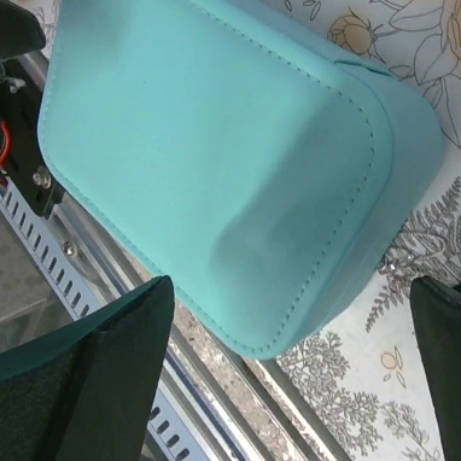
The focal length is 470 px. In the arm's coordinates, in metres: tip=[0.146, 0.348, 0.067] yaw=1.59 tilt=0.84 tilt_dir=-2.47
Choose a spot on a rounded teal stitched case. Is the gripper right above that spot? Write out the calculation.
Rounded teal stitched case: pixel (257, 161)
Where the gripper would land: (298, 283)
Gap right in the image ≈ -0.015 m
Gap up in the image ≈ 0.038 m
Image right, in the arm's axes = (cos(yaw), sin(yaw)) = (cos(1.59), sin(1.59)) = (-0.019, 1.000)
Image up, in the arm's axes = (-sin(yaw), cos(yaw)) = (-1.000, -0.019)
Move = gap right · image right + gap up · image up = -0.015 · (-0.019, 1.000) + 0.038 · (-1.000, -0.019) = (-0.038, -0.016) m
Target = tip + move = (0.146, 0.348) + (-0.038, -0.016) = (0.108, 0.332) m
Length of the move = √((-0.038)² + (-0.016)²) = 0.041 m
Lined up (within 0.02 m)? 0.041 ≥ 0.02, so no
